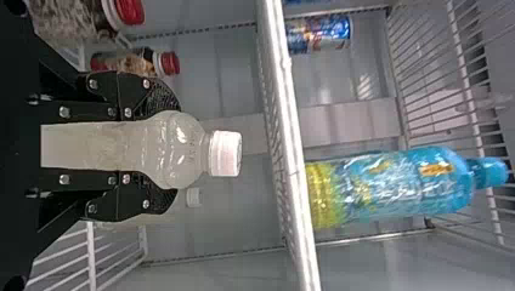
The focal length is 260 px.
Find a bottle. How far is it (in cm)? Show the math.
Pixel: (419, 181)
Endpoints: (404, 152), (412, 215)
Span in the image = sqrt((412 - 404)^2 + (215 - 152)^2) = 64 px
True span: about 5.9 cm
Distance from the camera = focal length * true span / span in the image = 260 * 5.9 / 64 = 24.0 cm
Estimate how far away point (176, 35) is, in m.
0.579
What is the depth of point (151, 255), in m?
0.532
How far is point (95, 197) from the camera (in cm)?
12.4
